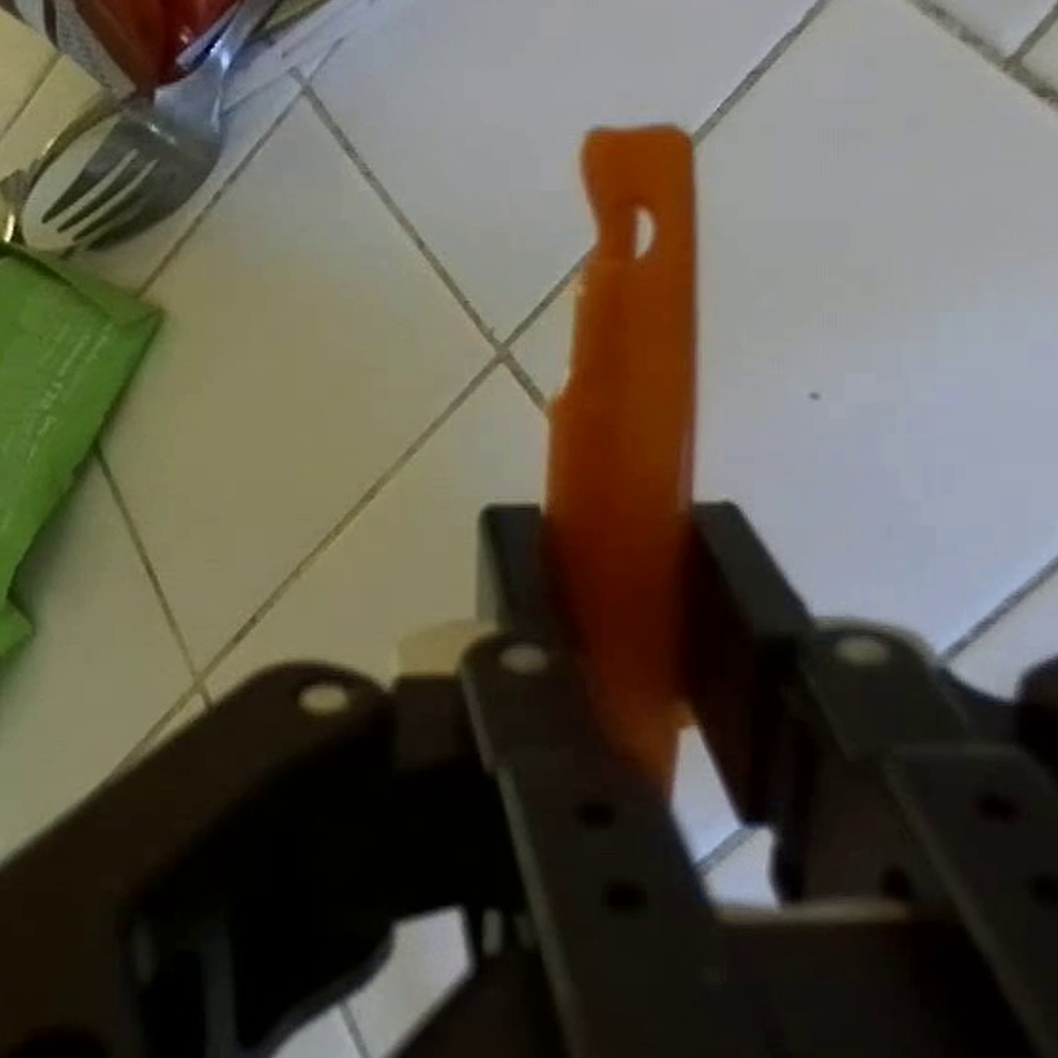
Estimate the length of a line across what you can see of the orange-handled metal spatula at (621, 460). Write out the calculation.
True span ≈ 1.6 cm
Endpoints: (549, 459), (694, 461)
Apparent span = √((694 - 549)² + (461 - 459)²) = 145 px
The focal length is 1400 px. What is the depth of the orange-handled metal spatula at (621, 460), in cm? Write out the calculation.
Distance from the camera = focal length · true span / apparent span = 1400 · 1.6 / 145 = 15.4 cm
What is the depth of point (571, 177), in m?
0.31
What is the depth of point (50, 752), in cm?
38.0
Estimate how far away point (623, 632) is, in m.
0.16
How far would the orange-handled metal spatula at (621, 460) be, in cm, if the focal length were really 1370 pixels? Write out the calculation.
Distance from the camera = focal length · true span / apparent span = 1370 · 1.6 / 145 = 15.1 cm
